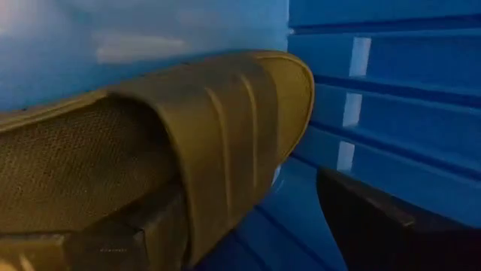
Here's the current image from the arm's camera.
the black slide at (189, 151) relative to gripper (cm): left by 3 / up by 2 / back by 2
